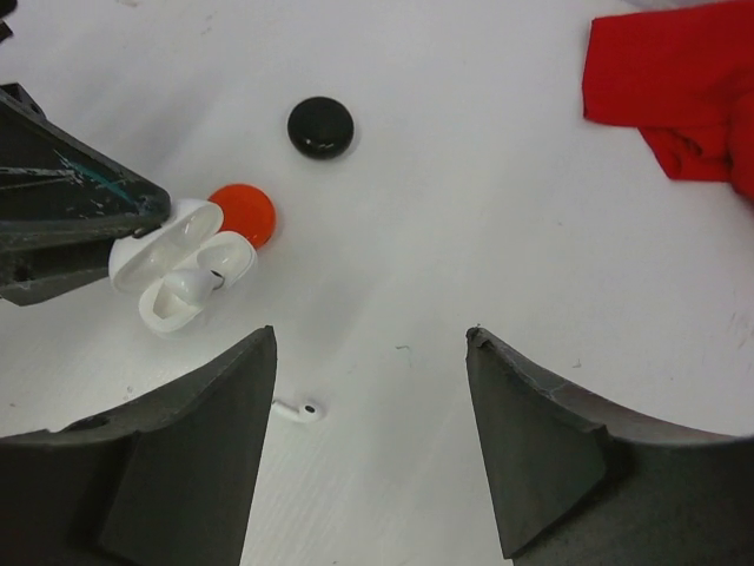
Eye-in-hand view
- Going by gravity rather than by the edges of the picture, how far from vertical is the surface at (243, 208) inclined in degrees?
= 89
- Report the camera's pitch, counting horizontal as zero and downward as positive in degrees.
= 73
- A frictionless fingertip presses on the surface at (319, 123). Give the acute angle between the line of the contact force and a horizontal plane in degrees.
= 88
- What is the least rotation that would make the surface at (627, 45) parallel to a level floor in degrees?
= 22
